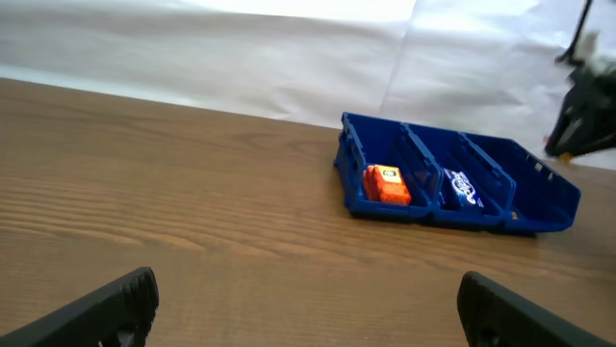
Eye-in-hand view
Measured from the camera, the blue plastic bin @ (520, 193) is 0.47 m away.
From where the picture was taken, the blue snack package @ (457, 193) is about 0.40 m away.
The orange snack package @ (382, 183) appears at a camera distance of 0.39 m.
